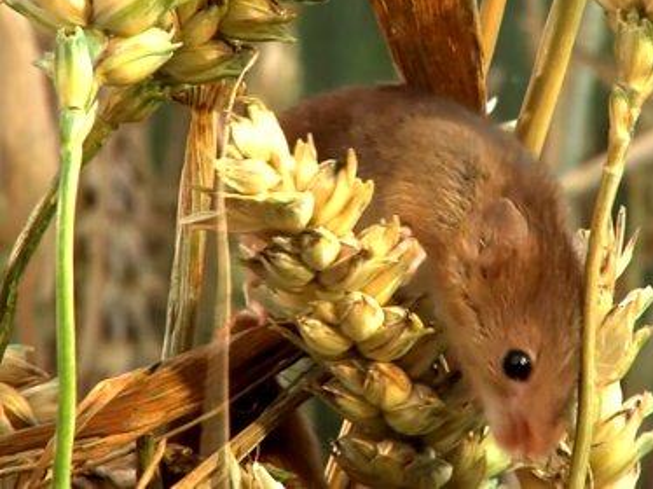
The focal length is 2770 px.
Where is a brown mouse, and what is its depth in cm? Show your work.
Location: (474, 243)
Edges: (379, 89), (564, 428)
Apparent size = √((564 - 379)² + (428 - 89)²) = 386 px
True size ≈ 3.7 cm
Depth = focal length · true size / apparent size = 2770 · 3.7 / 386 = 26.6 cm
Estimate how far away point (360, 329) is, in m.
0.18
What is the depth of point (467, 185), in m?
0.28
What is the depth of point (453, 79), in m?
0.22
